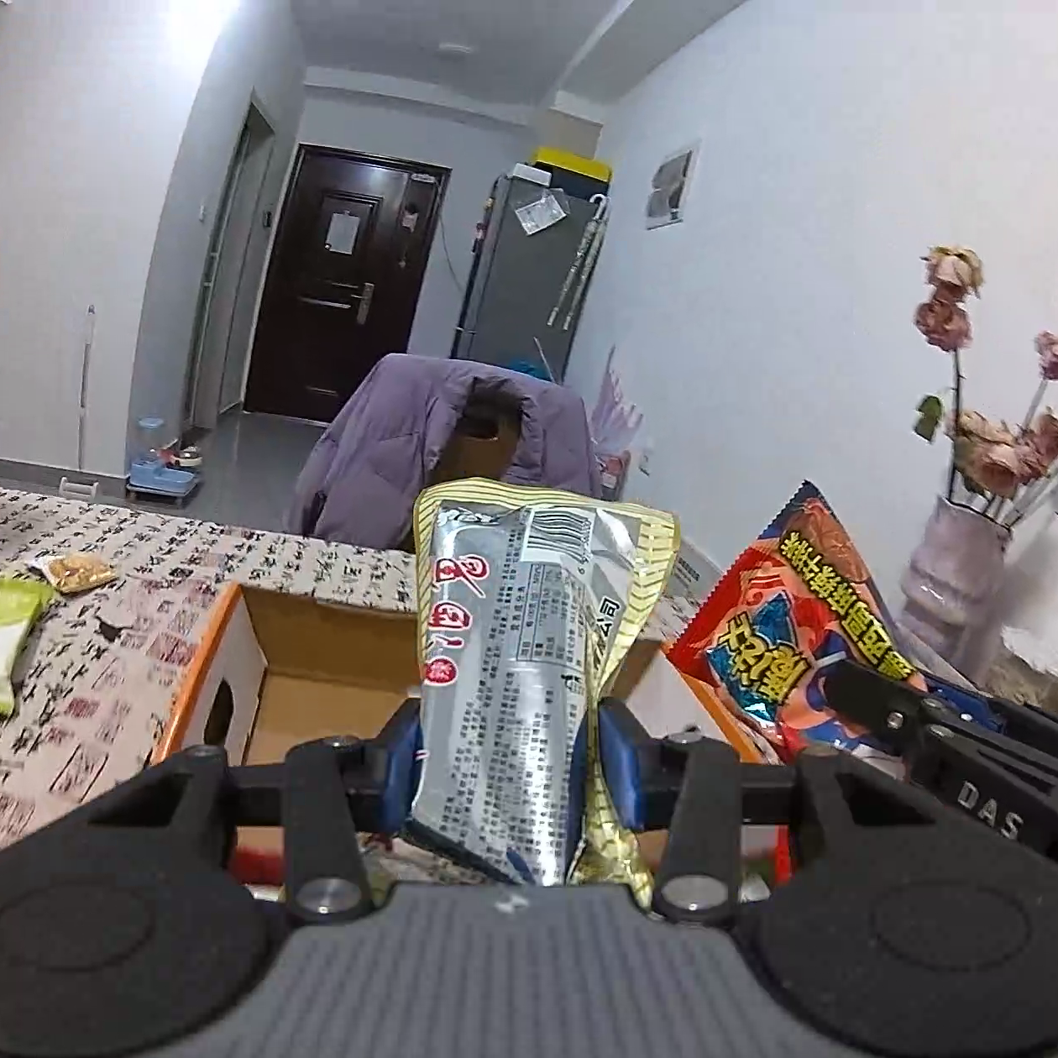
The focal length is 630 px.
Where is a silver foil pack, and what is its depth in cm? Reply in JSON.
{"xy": [531, 588], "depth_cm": 16.0}
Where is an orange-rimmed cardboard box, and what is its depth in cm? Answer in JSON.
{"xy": [284, 672], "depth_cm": 43.3}
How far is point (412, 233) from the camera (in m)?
4.25
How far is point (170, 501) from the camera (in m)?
2.51
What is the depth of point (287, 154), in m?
3.68
